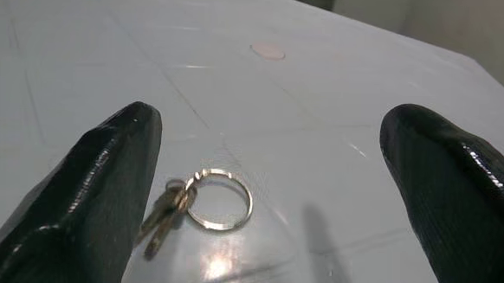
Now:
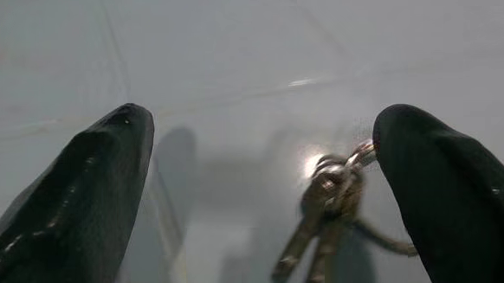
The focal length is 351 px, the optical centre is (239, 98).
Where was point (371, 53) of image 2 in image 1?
[219, 125]
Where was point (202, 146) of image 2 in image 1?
hidden
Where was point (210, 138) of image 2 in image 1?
hidden
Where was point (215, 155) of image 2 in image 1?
hidden
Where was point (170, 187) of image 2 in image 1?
hidden
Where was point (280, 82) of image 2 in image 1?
hidden
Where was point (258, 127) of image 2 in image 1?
hidden
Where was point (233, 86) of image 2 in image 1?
hidden
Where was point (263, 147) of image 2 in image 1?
hidden
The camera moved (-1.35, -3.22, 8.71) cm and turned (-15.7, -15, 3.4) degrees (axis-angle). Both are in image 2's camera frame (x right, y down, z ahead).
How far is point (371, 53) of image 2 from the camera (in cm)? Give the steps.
Match in image 1: (219, 125)
Lens distortion: small
With the camera's turn undone = (219, 125) rotated by (15.7, 15, -3.4) degrees = (312, 25)
Disparity in x = 312 − 371 = -59 px
Pixels from centre = 312 − 239 = 73 px
Depth = (focal length × move right − pixels from centre × move ahead) / disparity = (351 × (-1.35) − 73 × 8.71) / (-59) = (-473.85 − 635.83) / (-59) = -1109.68 / (-59) = 18.8 cm
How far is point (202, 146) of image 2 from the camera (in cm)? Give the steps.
Match in image 1: hidden, so can't triangulate
Estimated depth ≈ 13.8 cm
